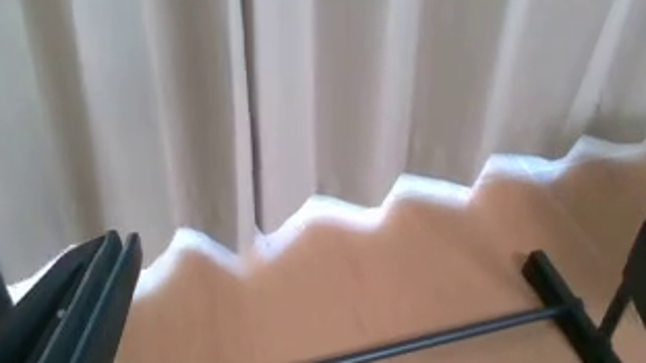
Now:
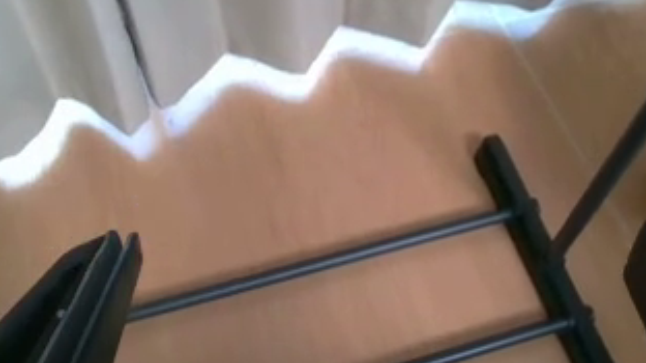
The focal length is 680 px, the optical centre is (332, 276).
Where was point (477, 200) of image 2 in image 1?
[527, 302]
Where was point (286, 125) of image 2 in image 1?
[362, 249]
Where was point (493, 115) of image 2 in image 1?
[533, 238]
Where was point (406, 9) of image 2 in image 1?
[459, 155]
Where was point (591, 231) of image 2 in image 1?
[630, 317]
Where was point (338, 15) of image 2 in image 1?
[402, 164]
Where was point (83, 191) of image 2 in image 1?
[196, 296]
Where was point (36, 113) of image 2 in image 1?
[161, 239]
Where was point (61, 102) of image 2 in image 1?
[180, 232]
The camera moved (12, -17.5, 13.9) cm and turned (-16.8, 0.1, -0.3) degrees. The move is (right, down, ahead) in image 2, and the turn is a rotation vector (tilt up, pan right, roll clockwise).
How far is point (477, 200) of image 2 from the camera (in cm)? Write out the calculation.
Match in image 1: (527, 302)
Lens distortion: small
Without the rotation = (527, 302) rotated by (16.8, -0.1, 0.3) degrees = (532, 100)
Parallax in y = 100 − 200 = -100 px
Pixels from centre = 100 − 276 = -176 px
Depth = (focal length × move down − pixels from centre × move ahead) / parallax = (680 × (-17.5) − (-176) × 13.9) / (-100) = (-11900 − (-2446.4)) / (-100) = -9453.6 / (-100) = 94.5 cm
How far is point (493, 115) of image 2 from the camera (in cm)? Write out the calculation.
Match in image 1: (533, 238)
Lens distortion: small
Without the rotation = (533, 238) rotated by (16.8, -0.1, 0.3) degrees = (545, 30)
Parallax in y = 30 − 115 = -85 px
Pixels from centre = 30 − 276 = -246 px
Depth = (focal length × move down − pixels from centre × move ahead) / parallax = (680 × (-17.5) − (-246) × 13.9) / (-85) = (-11900 − (-3419.4)) / (-85) = -8480.6 / (-85) = 99.8 cm
